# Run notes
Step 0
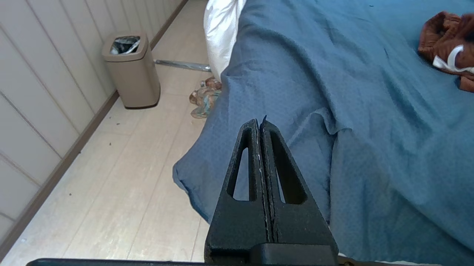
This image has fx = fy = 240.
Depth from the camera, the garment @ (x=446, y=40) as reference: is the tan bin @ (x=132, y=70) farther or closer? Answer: Farther
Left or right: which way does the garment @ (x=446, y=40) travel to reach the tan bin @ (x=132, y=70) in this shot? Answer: Left
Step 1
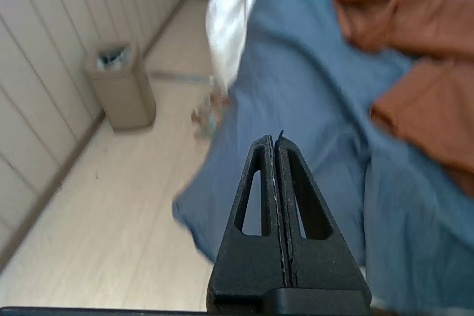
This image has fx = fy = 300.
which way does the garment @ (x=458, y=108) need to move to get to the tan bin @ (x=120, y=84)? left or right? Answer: Left
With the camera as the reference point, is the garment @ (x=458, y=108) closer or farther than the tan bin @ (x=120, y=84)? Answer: Closer
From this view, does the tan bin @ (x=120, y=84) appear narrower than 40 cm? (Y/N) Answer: Y
